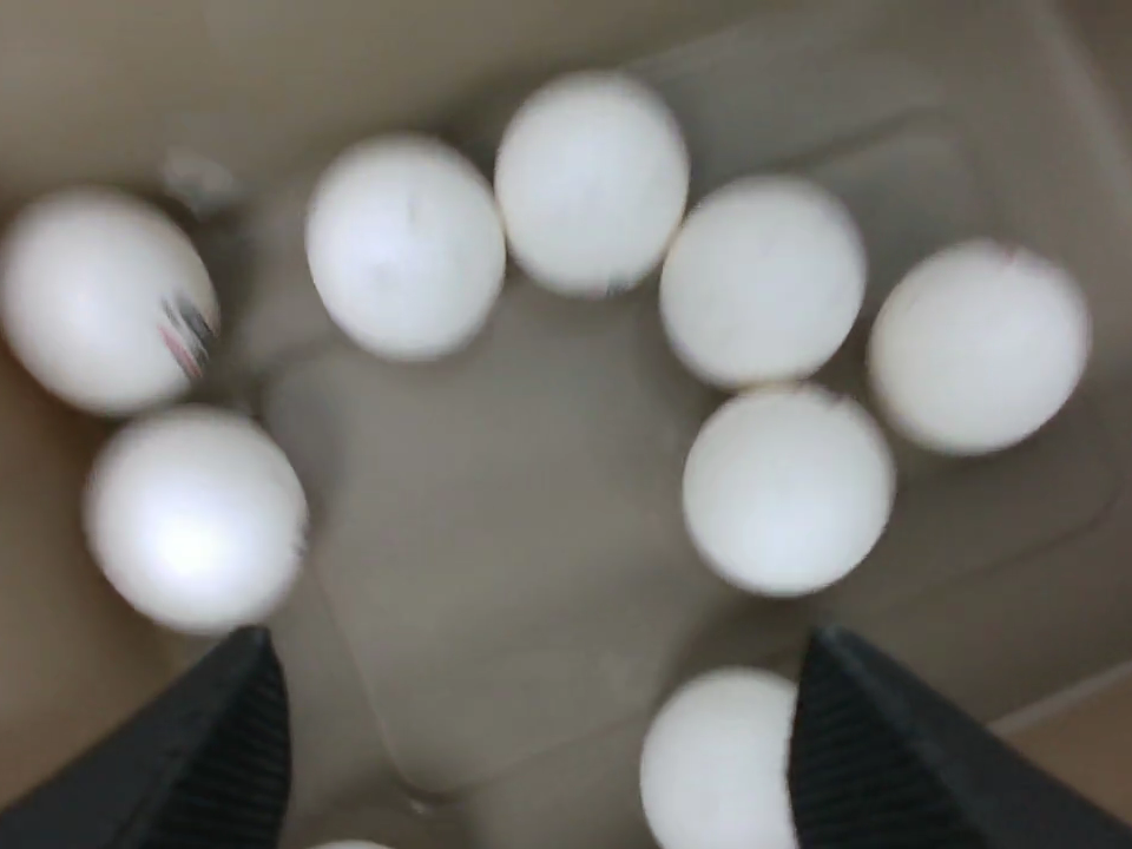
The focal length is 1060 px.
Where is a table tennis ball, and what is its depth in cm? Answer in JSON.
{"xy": [980, 326], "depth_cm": 21.2}
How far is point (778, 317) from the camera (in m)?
0.214
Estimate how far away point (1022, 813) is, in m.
0.079
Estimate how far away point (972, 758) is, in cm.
8.7
